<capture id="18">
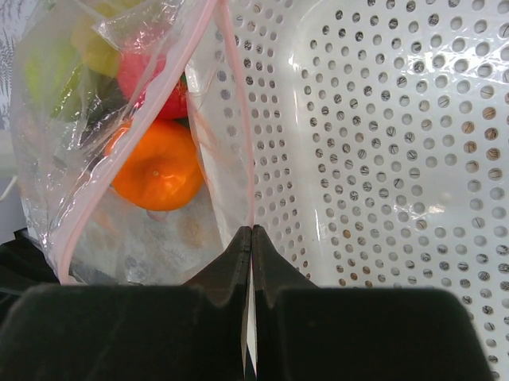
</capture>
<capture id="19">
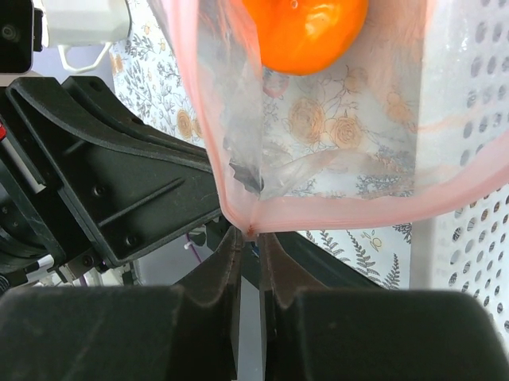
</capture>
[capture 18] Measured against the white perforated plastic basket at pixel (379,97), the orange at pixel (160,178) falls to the left in the image.
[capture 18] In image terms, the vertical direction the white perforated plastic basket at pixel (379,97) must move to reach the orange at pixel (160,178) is down.
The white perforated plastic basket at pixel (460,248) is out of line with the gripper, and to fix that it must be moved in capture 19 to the left.
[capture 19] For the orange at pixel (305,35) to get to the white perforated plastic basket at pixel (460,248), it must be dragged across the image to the right.
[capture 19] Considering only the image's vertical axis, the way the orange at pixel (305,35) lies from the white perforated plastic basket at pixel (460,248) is up.
